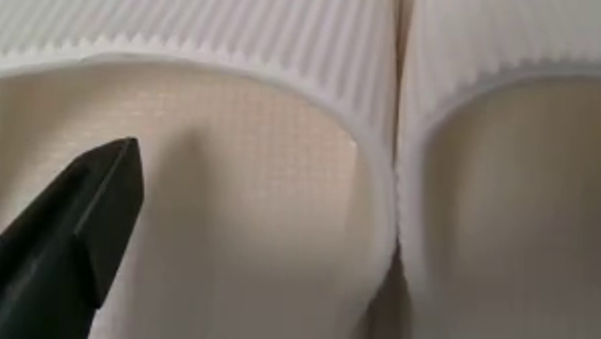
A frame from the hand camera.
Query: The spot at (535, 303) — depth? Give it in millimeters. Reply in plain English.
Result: The spot at (535, 303) has a depth from the camera of 139 mm.
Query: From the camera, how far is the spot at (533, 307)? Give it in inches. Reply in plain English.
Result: The spot at (533, 307) is at a depth of 5.5 in.
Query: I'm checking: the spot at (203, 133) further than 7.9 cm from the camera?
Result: yes
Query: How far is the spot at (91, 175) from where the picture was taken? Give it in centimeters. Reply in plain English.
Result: The distance from the camera to the spot at (91, 175) is 11.2 cm.
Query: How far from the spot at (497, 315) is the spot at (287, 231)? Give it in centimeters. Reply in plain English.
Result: The estimated distance from the spot at (497, 315) to the spot at (287, 231) is 5.1 cm.
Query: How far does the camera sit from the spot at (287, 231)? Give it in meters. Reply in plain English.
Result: The estimated depth of the spot at (287, 231) from the camera is 0.153 m.
